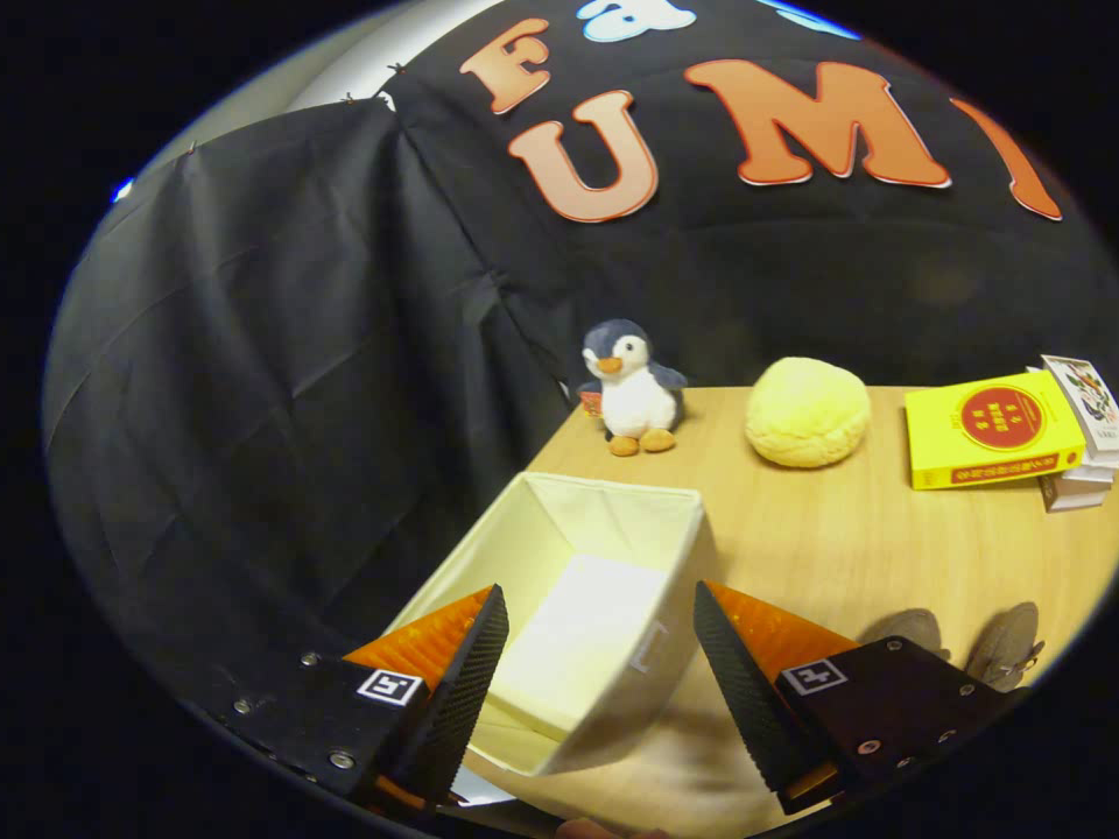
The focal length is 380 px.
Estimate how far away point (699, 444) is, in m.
0.569
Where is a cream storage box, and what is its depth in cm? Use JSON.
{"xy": [592, 549], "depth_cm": 44.5}
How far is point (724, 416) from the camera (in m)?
0.592
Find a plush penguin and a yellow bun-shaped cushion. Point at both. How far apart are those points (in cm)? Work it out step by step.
Plush penguin: at (639, 382), depth ≈ 57.0 cm
Yellow bun-shaped cushion: at (810, 400), depth ≈ 40.6 cm
Gap in the image plane ≈ 19.6 cm
Depth gap = 57.0 − 40.6 = 16.4 cm
Distance = √(gap in the image plane² + depth gap²) = √(19.6² + 16.4²) = 25.6 cm
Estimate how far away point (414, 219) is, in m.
0.721
